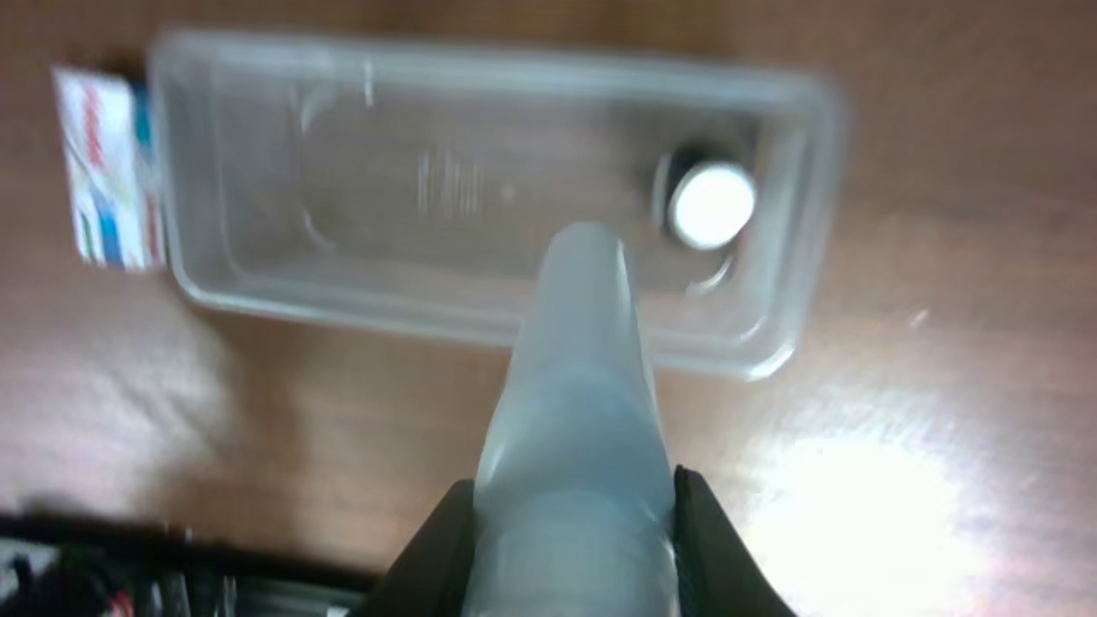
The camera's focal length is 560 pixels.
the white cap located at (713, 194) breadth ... 33 mm
